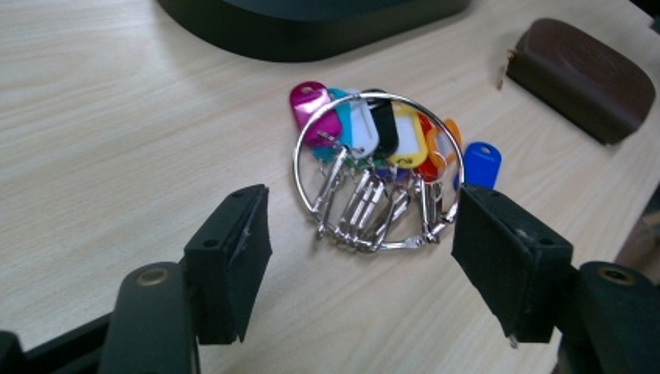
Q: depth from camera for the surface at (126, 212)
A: 0.13 m
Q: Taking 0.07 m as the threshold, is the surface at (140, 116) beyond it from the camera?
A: yep
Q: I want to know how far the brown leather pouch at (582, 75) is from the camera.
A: 0.24 m
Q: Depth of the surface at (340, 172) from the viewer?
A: 0.17 m
